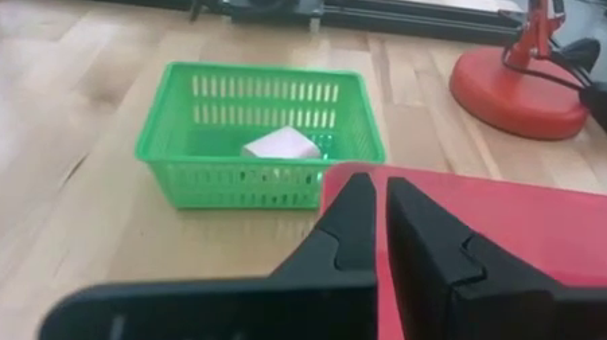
(1) width of the green basket?
[A] 15.1 centimetres
[B] 32.2 centimetres
Solution: [A]
(2) What is the depth value of the green basket?
[A] 36.0 centimetres
[B] 78.7 centimetres
Solution: [A]
